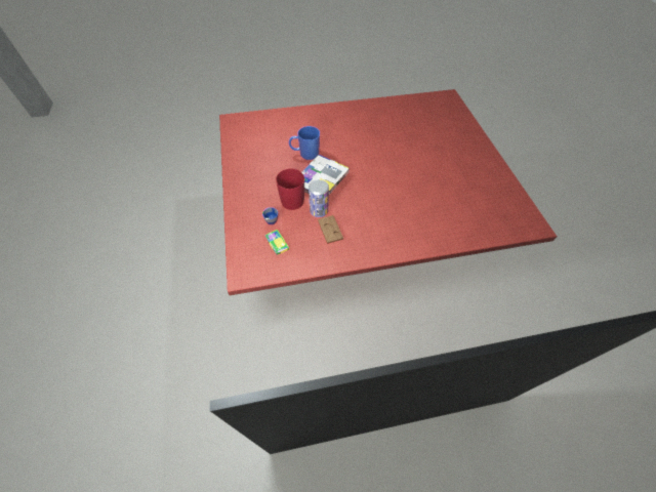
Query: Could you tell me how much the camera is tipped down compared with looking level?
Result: 55 deg
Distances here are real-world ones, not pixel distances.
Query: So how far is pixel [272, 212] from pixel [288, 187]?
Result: 12.0 centimeters
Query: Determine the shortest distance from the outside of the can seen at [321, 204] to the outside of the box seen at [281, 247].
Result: 13.1 centimeters
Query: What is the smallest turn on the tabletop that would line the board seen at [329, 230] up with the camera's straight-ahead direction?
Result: 20 deg
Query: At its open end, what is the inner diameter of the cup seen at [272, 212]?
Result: 4.7 centimeters
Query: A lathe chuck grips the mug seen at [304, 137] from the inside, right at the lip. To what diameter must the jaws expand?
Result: 8.0 centimeters
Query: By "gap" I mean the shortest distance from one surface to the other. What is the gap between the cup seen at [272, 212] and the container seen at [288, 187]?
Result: 4.2 centimeters
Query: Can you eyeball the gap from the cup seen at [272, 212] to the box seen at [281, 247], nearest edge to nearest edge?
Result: 2.7 centimeters
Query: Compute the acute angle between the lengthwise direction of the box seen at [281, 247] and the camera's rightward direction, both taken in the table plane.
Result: 60 deg
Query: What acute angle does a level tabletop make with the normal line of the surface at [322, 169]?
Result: 90 deg
